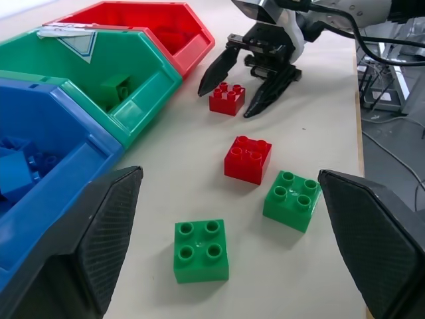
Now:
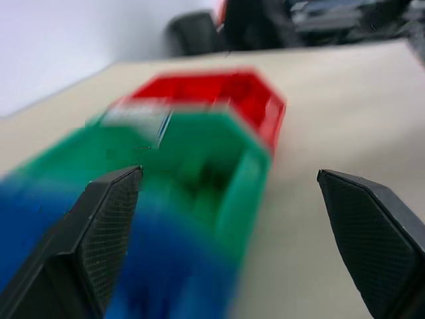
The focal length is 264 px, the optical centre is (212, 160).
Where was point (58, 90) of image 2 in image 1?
[20, 15]
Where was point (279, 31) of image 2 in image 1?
out of view
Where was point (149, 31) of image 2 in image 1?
out of view
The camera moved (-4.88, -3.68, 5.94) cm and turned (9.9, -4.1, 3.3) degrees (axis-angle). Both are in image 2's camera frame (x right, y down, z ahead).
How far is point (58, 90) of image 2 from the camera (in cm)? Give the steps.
Match in image 1: (20, 15)
Lens distortion: small
Corrected for the turn = (20, 15) rotated by (-9.9, 4.1, -3.3) degrees = (53, 84)
Shift in y = 84 - 90 = -6 px, too small to triangulate
Depth: about 67.6 cm
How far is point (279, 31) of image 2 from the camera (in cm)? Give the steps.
Match in image 1: out of view, so can't triangulate
Depth: about 87.1 cm
